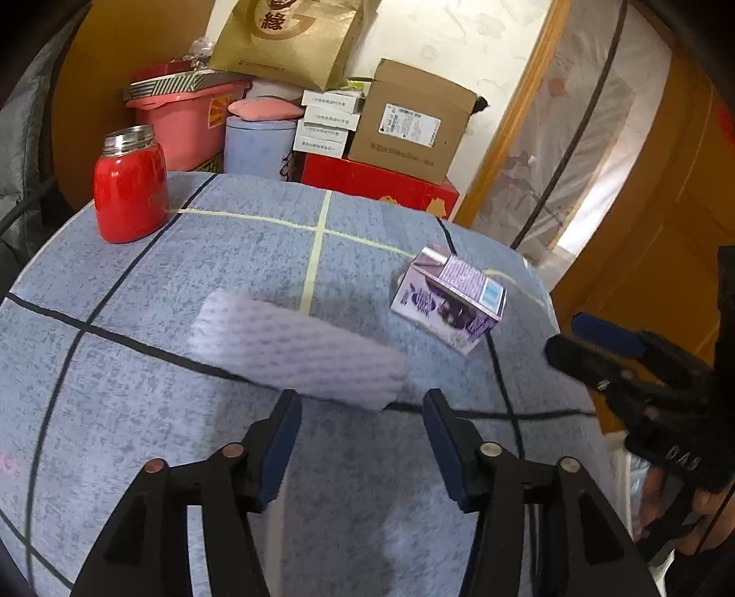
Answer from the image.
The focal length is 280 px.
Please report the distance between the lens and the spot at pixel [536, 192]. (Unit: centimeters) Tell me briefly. The range from the camera to the spot at pixel [536, 192] is 98.3 cm.
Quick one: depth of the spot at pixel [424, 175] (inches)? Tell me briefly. From where the picture was taken, the spot at pixel [424, 175] is about 24.1 in away.
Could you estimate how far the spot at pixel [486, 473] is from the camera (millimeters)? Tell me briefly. The spot at pixel [486, 473] sits 67 mm from the camera.
